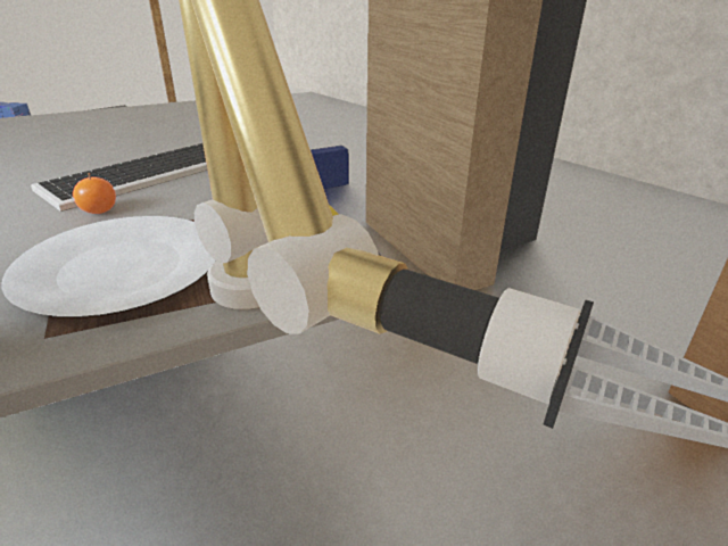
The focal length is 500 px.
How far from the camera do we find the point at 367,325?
1.182ft

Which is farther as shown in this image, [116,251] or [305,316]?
[116,251]

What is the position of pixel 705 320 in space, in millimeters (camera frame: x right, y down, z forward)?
(951, 131, 1392)

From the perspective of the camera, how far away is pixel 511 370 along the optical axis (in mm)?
306

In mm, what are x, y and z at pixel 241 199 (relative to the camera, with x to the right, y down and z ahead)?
(-133, -80, 545)

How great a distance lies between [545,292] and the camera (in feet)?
6.66

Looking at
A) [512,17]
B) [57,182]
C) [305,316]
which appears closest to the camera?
[305,316]

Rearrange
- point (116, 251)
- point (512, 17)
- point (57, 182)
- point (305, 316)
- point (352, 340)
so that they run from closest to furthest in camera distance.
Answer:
point (305, 316)
point (116, 251)
point (57, 182)
point (512, 17)
point (352, 340)

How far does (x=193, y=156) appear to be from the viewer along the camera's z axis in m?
1.03

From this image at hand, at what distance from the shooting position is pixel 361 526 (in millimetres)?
1174

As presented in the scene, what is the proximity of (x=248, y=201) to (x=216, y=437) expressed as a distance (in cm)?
103.6

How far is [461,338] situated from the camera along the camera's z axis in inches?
12.80

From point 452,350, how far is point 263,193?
7.25 inches

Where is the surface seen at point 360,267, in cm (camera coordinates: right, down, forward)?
(-0.3, -0.4, 35.9)

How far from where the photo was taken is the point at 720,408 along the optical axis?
1412mm

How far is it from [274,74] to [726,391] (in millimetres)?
378

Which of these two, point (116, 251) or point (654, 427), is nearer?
point (654, 427)

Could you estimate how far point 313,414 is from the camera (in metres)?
1.47

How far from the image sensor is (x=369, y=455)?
4.410 feet

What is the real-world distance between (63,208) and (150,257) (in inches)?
10.26

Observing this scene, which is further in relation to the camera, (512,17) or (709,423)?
(512,17)

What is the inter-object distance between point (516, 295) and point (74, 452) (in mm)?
1427

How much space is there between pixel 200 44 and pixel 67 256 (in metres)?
0.39
